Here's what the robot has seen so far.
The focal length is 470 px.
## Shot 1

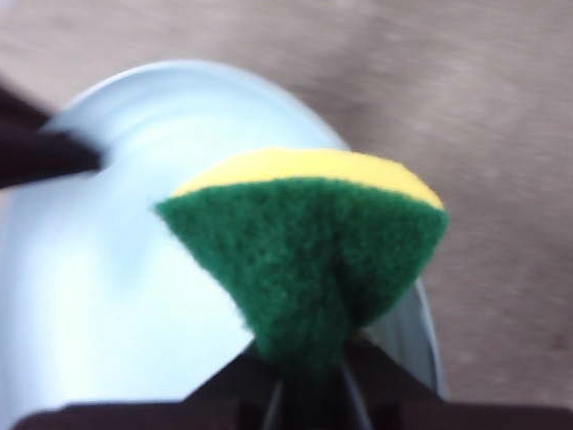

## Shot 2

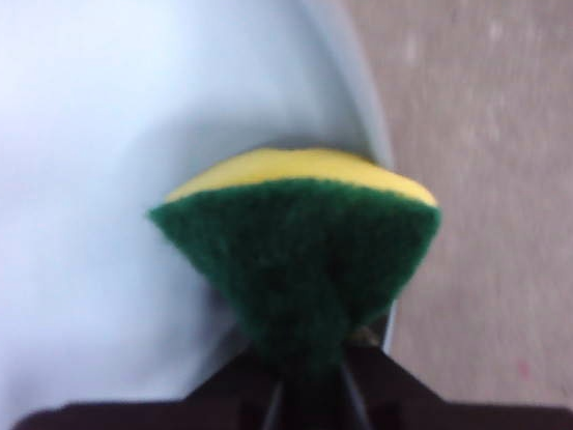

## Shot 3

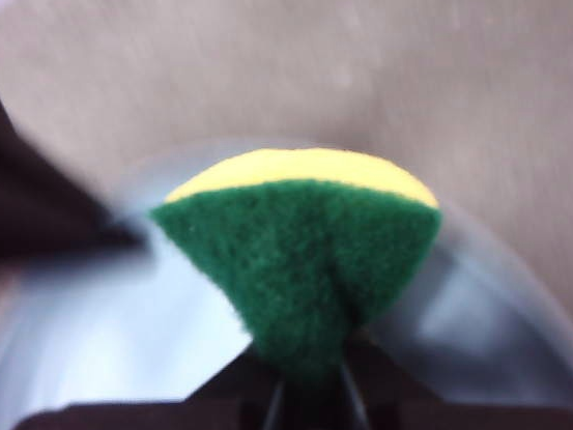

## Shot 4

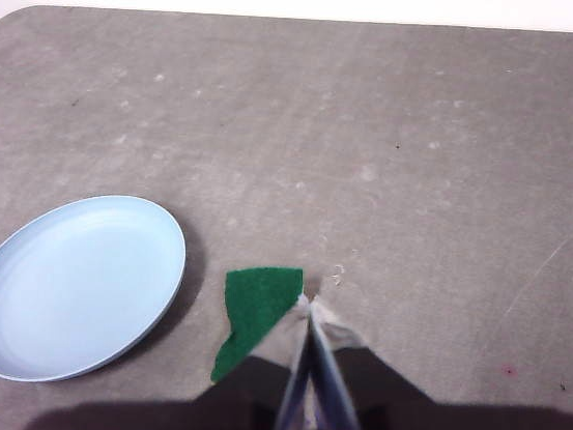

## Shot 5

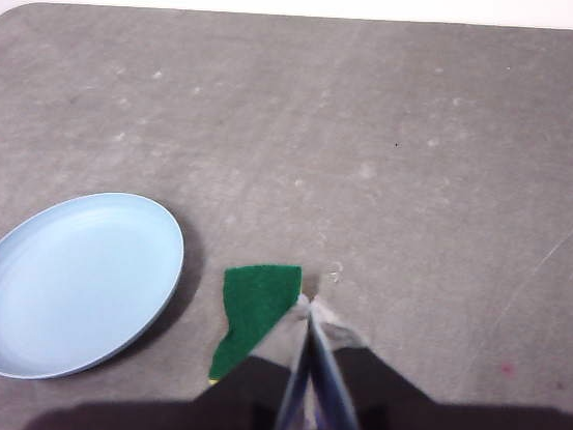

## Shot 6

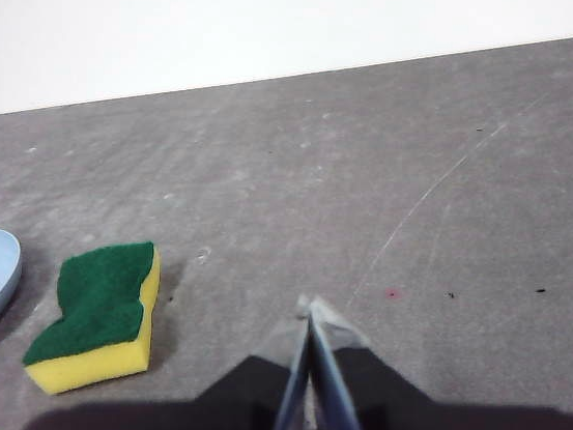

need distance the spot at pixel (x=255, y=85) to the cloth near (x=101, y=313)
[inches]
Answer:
Estimated: 21.8 in.
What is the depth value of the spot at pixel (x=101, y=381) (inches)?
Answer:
11.5 in.
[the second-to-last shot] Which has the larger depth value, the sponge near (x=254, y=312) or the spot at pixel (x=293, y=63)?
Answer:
The spot at pixel (x=293, y=63) lies farther out.
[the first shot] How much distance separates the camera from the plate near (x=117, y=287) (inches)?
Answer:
The camera is 8.8 in from the plate near (x=117, y=287).
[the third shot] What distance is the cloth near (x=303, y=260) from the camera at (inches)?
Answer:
About 3.4 in from the camera.
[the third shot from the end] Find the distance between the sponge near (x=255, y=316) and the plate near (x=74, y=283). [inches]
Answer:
That's roughly 7.4 in.
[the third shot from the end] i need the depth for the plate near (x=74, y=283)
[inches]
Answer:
Depth: 17.9 in.
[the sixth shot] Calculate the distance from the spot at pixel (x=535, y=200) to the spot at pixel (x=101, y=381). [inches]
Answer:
roughly 13.1 in
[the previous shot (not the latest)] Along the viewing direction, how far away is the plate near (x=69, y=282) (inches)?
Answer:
I'd say 17.8 in.
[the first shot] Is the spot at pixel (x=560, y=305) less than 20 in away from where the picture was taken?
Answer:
Yes
